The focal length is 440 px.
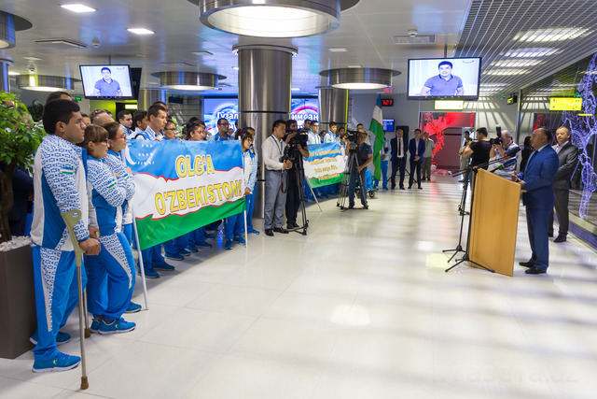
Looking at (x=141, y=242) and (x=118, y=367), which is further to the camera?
(x=141, y=242)

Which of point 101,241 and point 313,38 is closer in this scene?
point 101,241

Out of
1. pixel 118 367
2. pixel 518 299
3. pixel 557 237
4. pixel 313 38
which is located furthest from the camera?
pixel 313 38

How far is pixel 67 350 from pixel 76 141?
1.47 m

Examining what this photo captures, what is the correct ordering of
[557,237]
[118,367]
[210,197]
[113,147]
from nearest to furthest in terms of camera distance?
[118,367], [113,147], [210,197], [557,237]

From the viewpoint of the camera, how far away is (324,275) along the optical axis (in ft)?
16.2

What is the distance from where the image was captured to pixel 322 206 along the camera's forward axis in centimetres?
1009

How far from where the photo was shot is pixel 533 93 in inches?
552

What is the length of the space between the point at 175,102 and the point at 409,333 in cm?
2228

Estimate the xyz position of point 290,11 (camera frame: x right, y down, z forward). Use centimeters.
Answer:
(-8, -201, 473)

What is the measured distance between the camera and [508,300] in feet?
14.0

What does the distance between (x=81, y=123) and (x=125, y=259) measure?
1.08 meters

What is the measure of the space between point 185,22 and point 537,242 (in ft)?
20.4

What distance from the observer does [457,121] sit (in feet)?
77.6

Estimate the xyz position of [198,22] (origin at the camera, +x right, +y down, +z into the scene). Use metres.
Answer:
(-1.66, -2.92, 7.32)

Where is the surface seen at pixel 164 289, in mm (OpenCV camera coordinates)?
(-1329, 889, 4391)

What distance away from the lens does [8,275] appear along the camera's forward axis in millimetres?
2846

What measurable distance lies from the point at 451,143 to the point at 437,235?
18.6m

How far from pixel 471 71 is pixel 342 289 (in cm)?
587

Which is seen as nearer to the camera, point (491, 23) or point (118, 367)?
point (118, 367)

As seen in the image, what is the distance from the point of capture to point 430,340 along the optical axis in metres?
3.37

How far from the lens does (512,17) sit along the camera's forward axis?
21.9ft

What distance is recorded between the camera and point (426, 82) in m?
8.72
